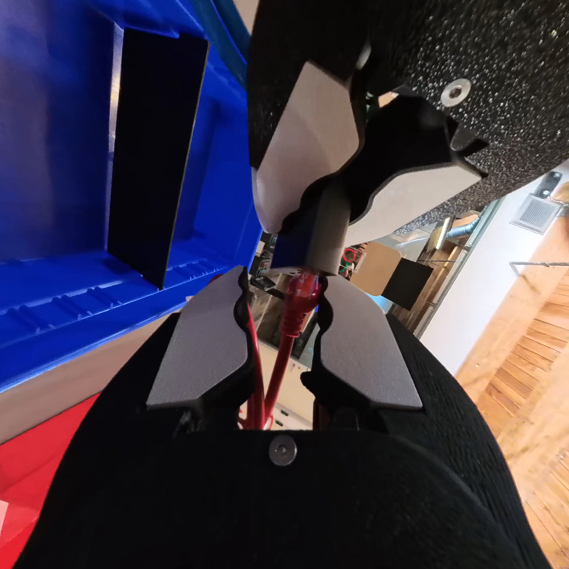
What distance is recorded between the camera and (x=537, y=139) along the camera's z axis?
63 mm

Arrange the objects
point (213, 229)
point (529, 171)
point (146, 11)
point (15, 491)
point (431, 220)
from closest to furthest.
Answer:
point (529, 171) < point (431, 220) < point (146, 11) < point (15, 491) < point (213, 229)

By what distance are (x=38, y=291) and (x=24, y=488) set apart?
19.1 cm

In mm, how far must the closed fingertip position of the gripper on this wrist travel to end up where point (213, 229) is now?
242

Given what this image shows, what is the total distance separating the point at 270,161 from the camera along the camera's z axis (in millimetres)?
89

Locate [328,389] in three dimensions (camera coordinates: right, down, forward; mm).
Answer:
(13, 31, 71)

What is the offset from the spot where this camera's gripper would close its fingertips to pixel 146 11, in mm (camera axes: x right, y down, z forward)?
(-88, -167, 9)

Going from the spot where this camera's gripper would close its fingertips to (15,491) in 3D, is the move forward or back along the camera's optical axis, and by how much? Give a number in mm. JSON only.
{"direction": "forward", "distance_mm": 64}

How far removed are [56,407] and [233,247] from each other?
284 mm

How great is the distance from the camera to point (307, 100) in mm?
68

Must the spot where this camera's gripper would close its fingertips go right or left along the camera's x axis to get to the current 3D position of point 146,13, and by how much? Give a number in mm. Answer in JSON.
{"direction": "left", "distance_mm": 89}

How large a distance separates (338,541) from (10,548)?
0.466m

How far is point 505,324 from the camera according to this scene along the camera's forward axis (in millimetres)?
3257

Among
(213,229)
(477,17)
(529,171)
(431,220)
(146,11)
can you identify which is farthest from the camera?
(213,229)

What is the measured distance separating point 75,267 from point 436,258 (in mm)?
5533

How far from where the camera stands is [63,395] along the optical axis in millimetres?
280

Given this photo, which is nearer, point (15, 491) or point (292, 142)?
point (292, 142)

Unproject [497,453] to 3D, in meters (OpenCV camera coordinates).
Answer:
(0.047, 0.037, 0.053)

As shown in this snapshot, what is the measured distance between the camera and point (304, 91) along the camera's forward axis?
66 millimetres

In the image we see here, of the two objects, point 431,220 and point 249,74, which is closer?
point 249,74

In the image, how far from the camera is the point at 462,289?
342.7cm

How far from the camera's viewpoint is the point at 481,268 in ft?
10.940

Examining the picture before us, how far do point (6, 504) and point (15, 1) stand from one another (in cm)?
36.0

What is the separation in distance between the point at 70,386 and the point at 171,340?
313mm

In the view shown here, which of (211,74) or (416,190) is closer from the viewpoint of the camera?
(416,190)

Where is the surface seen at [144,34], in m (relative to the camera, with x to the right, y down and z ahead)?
(-0.100, -0.178, 0.170)

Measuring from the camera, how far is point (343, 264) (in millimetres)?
1809
